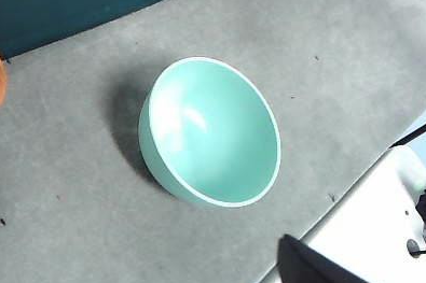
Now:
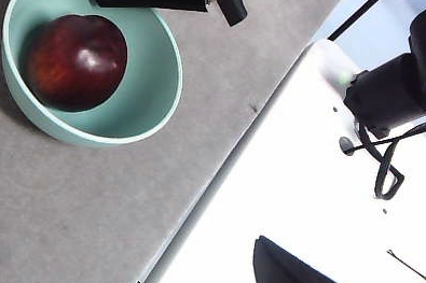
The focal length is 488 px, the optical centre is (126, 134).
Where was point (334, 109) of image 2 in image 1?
[406, 212]
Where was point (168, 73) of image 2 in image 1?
[268, 155]
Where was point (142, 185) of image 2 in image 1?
[228, 246]
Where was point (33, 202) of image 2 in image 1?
[140, 241]
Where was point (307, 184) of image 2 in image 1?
[373, 276]
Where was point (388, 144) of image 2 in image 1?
out of view
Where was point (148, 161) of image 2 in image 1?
[235, 226]
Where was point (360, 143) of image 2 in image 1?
out of view
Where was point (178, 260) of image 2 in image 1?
out of view
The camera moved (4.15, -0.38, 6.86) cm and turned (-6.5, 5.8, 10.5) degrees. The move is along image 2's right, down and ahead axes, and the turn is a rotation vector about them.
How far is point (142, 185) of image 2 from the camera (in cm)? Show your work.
Match in image 1: (228, 246)
Lens distortion: small
Without the rotation = (228, 246) rotated by (6.5, -5.8, -10.5) degrees = (189, 173)
Disparity in x = 189 - 142 = 47 px
Pixels from centre = 189 - 126 = 63 px
Depth = (focal length * move right - pixels from centre * move ahead) / disparity = (488 * 4.15 - 63 * 6.86) / 47 = (2025.2 - 432.18) / 47 = 1593.02 / 47 = 33.9 cm
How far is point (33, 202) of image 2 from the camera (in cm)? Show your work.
Match in image 1: (140, 241)
Lens distortion: small
Without the rotation = (140, 241) rotated by (6.5, -5.8, -10.5) degrees = (105, 185)
Disparity in x = 105 - 33 = 72 px
Pixels from centre = 105 - 126 = -21 px
Depth = (focal length * move right - pixels from centre * move ahead) / disparity = (488 * 4.15 - (-21) * 6.86) / 72 = (2025.2 - (-144.06)) / 72 = 2169.26 / 72 = 30.1 cm
